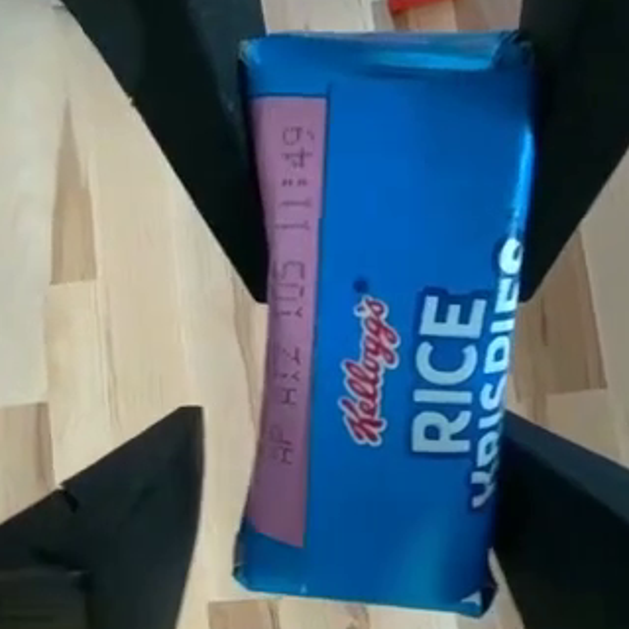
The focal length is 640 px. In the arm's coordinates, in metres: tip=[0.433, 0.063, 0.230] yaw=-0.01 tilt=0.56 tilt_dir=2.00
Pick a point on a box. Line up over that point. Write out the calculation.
Box: at (380, 321)
Where the gripper would land: (346, 431)
Offset right in the image ≈ 0.010 m
Offset up in the image ≈ 0.014 m
Image right, in the arm's axes = (cos(yaw), sin(yaw)) = (cos(-0.01), sin(-0.01)) = (1.000, -0.010)
Image up, in the arm's axes = (-sin(yaw), cos(yaw)) = (0.010, 1.000)
Move = offset right · image right + offset up · image up = 0.010 · (1.000, -0.010) + 0.014 · (0.010, 1.000) = (0.010, 0.014) m
New position = tip + move = (0.433, 0.063) + (0.010, 0.014) = (0.443, 0.077) m
Distance to move = √(0.010² + 0.014²) = 0.017 m
Lined up before moving (within 0.02 m)? 0.017 < 0.02, so yes
